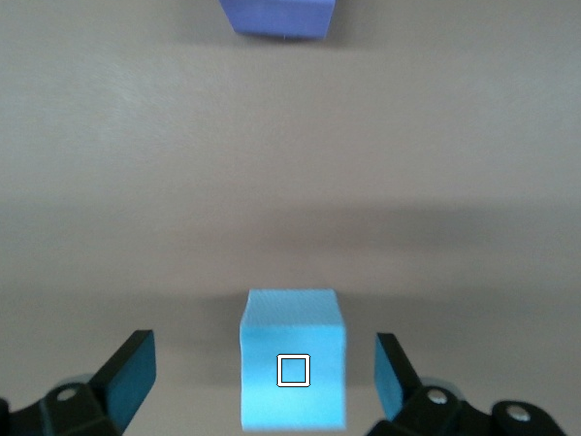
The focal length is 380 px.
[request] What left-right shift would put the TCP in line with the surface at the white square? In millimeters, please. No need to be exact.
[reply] 11 millimetres to the right
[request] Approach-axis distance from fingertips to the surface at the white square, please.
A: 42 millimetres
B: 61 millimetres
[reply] A
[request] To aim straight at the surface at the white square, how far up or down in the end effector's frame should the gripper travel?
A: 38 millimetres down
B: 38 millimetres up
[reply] A
